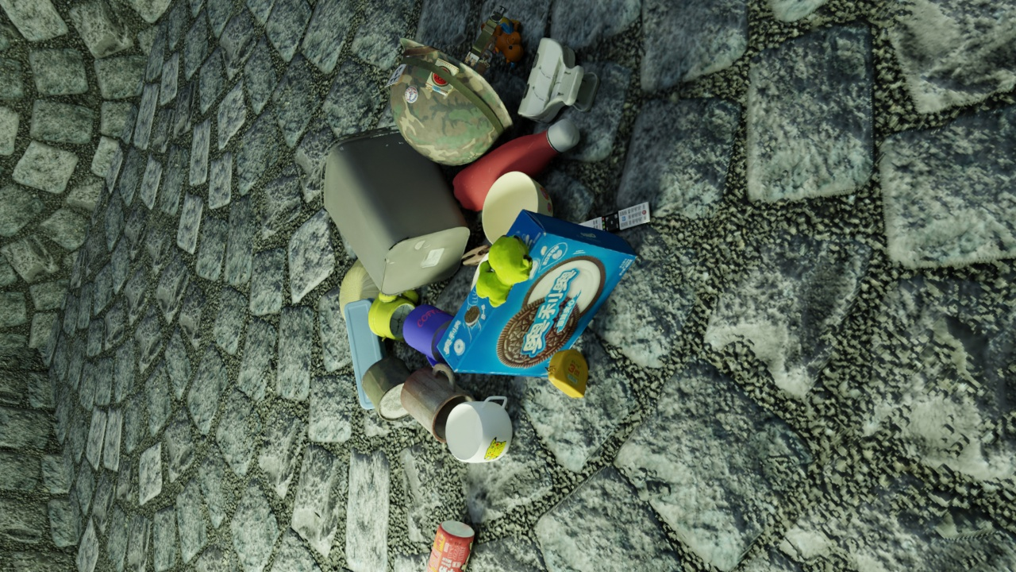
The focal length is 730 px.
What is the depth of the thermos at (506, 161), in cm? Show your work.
Opposite edges: (457, 199), (573, 123)
True size parallel to the image plane ≈ 22.0 cm
Size in the image = √((573 − 457)² + (199 − 123)²) = 139 px
Depth = focal length × true size / size in the image = 730 × 22.0 / 139 = 115.5 cm
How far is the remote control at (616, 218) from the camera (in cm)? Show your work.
Opposite edges: (580, 225), (649, 203)
True size parallel to the image plane ≈ 10.2 cm
Size in the image = √((649 − 580)² + (225 − 203)²) = 72 px
Depth = focal length × true size / size in the image = 730 × 10.2 / 72 = 103.4 cm
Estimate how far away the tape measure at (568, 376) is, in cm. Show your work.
Opposite edges: (573, 348), (573, 398)
True size parallel to the image plane ≈ 7.0 cm
Size in the image = 398 − 348 = 50 px
Depth = focal length × true size / size in the image = 730 × 7.0 / 50 = 102.2 cm
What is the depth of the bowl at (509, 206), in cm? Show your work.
Opposite edges: (482, 225), (548, 195)
True size parallel to the image plane ≈ 11.3 cm
Size in the image = √((548 − 482)² + (225 − 195)²) = 72 px
Depth = focal length × true size / size in the image = 730 × 11.3 / 72 = 114.6 cm
